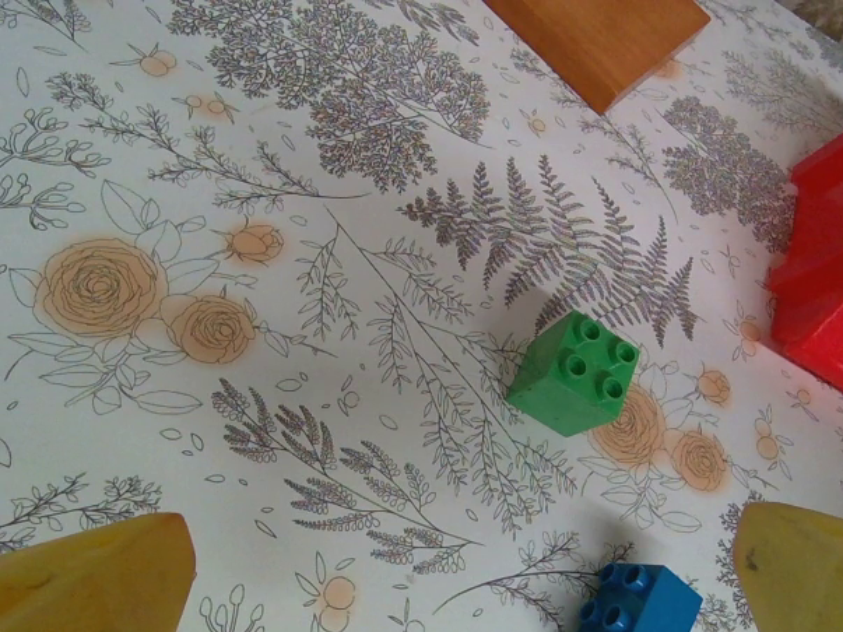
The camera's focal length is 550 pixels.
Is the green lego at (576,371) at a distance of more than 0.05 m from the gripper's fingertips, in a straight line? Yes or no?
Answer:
Yes.
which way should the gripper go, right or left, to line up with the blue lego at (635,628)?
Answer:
Right.
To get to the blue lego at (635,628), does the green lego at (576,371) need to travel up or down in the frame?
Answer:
Down.
